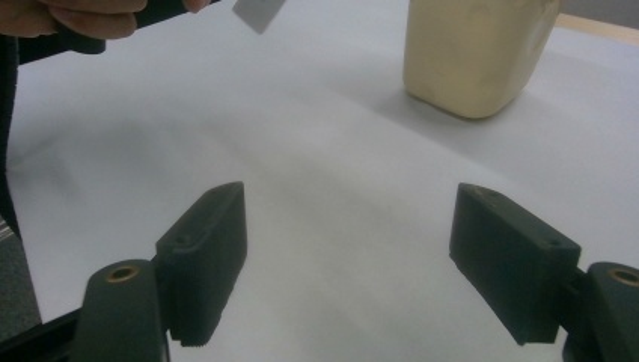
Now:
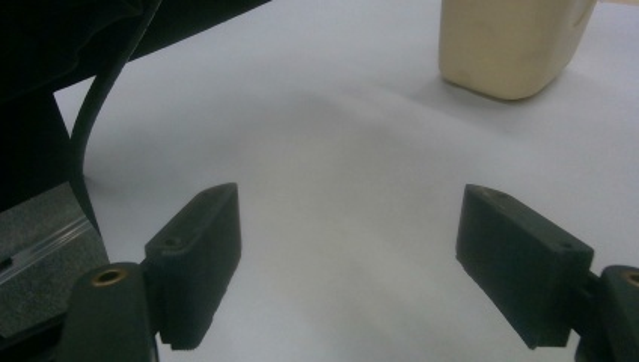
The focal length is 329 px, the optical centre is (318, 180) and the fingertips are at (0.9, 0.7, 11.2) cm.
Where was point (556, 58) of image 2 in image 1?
[515, 79]
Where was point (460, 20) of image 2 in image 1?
[425, 35]
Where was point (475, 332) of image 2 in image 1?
out of view
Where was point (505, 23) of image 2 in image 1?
[469, 42]
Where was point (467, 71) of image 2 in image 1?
[431, 86]
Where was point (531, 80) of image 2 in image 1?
[491, 99]
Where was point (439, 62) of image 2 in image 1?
[403, 75]
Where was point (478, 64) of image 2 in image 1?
[442, 80]
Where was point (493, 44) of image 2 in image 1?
[457, 62]
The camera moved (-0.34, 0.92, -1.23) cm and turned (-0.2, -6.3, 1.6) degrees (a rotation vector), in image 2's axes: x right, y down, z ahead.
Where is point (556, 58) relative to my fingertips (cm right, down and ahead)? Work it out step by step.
Same point in image 1: (515, 79)
Lens distortion: small, but the shift is too small to rely on once the turn is undone
Estimated depth: about 23.0 cm
Right of the camera: about 16.8 cm
Down from the camera: about -8.7 cm
From the fingertips = (right, down, depth) - fingertips = (16.8, -8.7, 23.0) - (0.9, 0.7, 11.2) = (15.9, -9.4, 11.8) cm
Would the fingertips close on that exact spot? no
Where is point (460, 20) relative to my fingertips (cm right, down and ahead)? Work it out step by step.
Same point in image 1: (425, 35)
Lens distortion: small
Without the rotation = (425, 35) rotated by (0.2, 6.3, -1.6) degrees = (462, 24)
Disparity in y = 24 - 20 = 4 px, too small to triangulate
Estimated depth: about 23.7 cm
Right of the camera: about 10.3 cm
Down from the camera: about -11.7 cm
From the fingertips = (right, down, depth) - fingertips = (10.3, -11.7, 23.7) - (0.9, 0.7, 11.2) = (9.4, -12.4, 12.5) cm
Would the fingertips close on that exact spot? no
